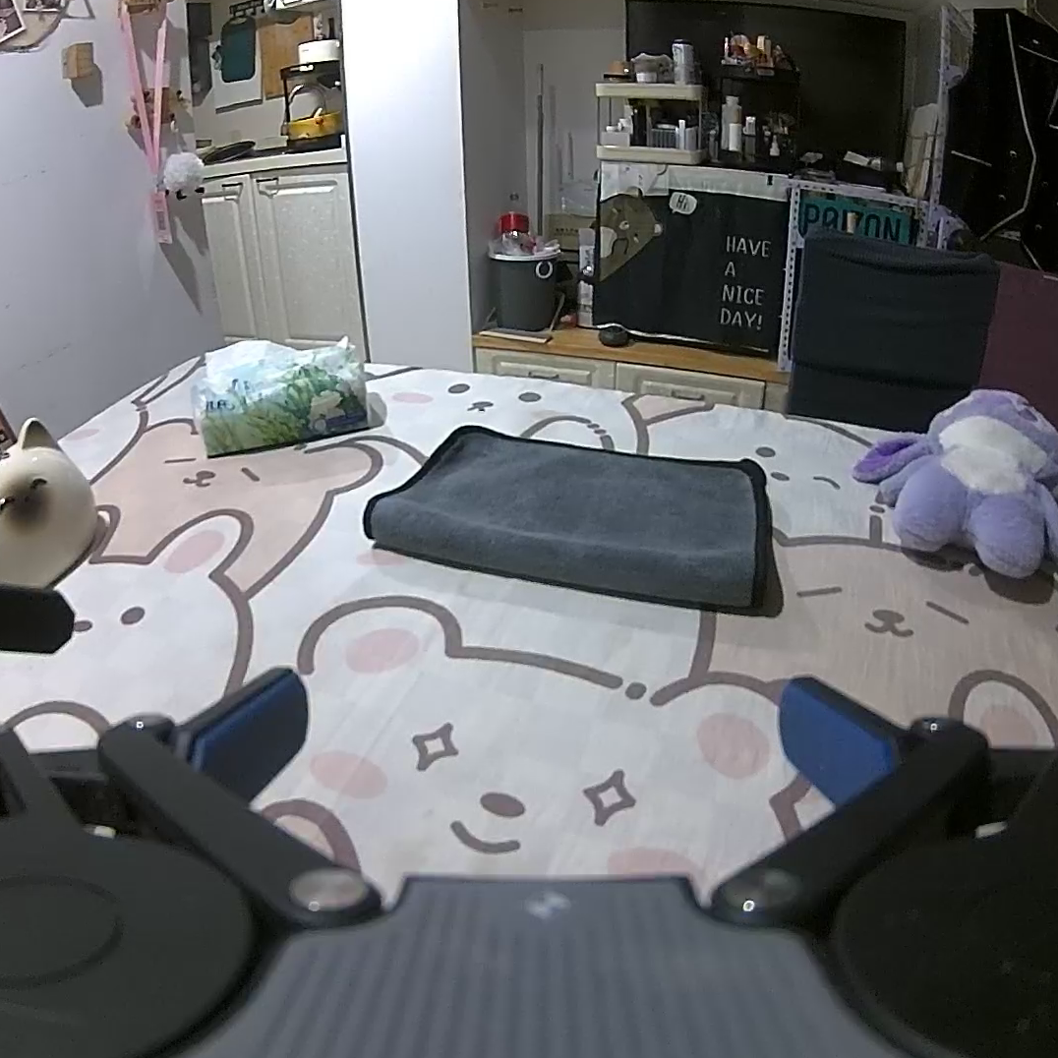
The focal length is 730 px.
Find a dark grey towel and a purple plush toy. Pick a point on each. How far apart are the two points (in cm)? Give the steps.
Dark grey towel: pixel (656, 529), depth ≈ 55.6 cm
Purple plush toy: pixel (984, 476), depth ≈ 51.8 cm
Difference in the image plane ≈ 27.5 cm
Depth difference = 55.6 - 51.8 = 3.8 cm
Total distance = √(difference in the image plane² + depth difference²) = √(27.5² + 3.8²) = 27.8 cm
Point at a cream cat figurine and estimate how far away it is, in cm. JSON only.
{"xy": [39, 498], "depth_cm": 50.0}
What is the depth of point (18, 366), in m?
0.94
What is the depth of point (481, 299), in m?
2.46
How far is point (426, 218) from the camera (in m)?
2.29
